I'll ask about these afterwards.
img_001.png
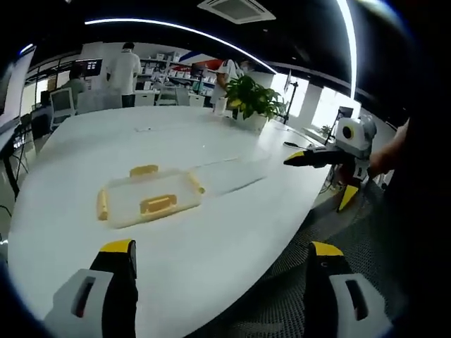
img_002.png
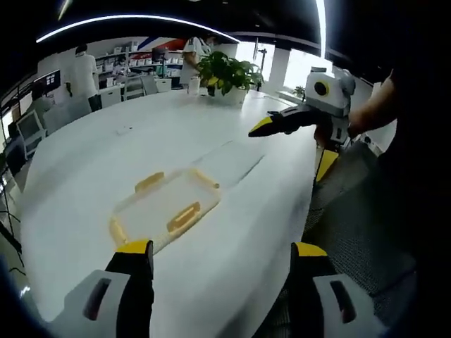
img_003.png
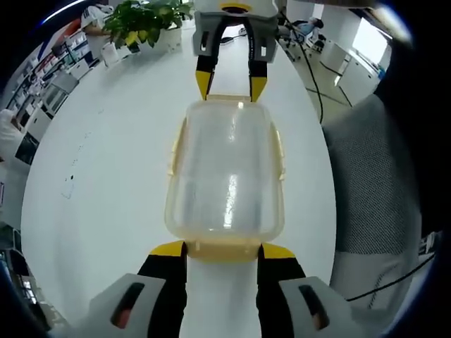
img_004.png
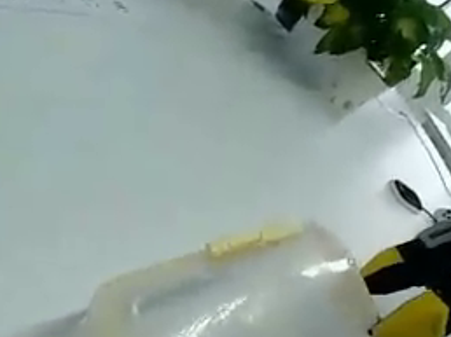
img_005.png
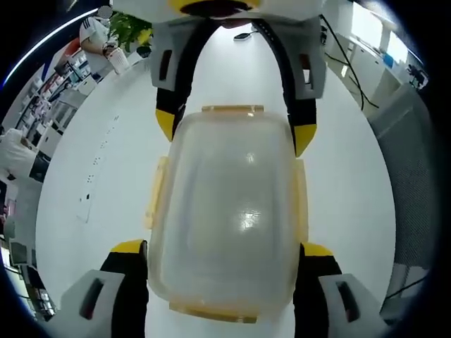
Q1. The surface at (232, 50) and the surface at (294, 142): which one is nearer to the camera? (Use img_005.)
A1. The surface at (294, 142).

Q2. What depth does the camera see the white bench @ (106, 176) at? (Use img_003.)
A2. 23.1 cm.

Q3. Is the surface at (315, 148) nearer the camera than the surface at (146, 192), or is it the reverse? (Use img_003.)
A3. The surface at (146, 192).

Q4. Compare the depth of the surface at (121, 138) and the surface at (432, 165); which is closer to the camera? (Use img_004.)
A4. The surface at (121, 138).

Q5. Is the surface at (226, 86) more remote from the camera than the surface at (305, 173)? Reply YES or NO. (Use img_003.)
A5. YES.

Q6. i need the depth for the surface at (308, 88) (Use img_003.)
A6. 165.8 cm.

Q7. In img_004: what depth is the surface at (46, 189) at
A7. 20.5 cm.

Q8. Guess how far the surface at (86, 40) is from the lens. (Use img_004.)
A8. 32.5 cm.

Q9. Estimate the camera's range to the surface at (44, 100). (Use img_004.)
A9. 24.7 cm.

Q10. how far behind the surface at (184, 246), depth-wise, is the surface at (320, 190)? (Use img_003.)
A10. 13.0 cm.

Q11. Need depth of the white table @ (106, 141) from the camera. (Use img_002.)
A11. 37.1 cm.

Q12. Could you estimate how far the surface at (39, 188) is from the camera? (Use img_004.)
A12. 20.2 cm.

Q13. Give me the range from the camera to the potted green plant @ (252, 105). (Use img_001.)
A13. 76.8 cm.

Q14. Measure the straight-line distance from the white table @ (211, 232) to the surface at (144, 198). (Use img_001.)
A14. 13.2 cm.

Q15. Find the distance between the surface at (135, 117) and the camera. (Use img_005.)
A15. 27.2 cm.

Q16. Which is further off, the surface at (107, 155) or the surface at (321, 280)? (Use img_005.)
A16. The surface at (107, 155).

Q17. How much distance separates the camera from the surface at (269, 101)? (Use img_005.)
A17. 23.3 cm.

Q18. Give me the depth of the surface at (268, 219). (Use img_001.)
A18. 27.1 cm.

